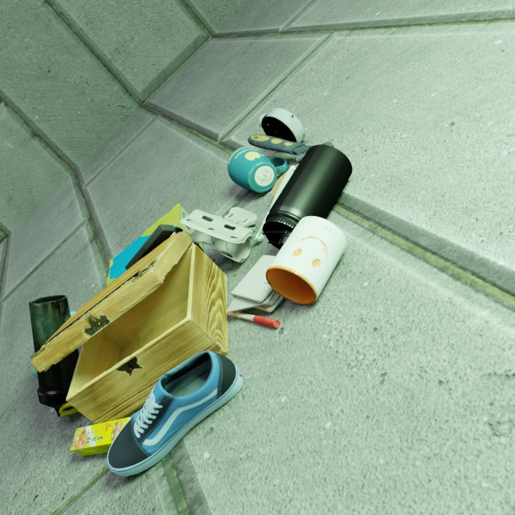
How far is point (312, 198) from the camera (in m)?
1.044
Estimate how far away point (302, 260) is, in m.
0.920
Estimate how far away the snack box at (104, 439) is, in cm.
105.9
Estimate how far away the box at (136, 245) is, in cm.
144.3
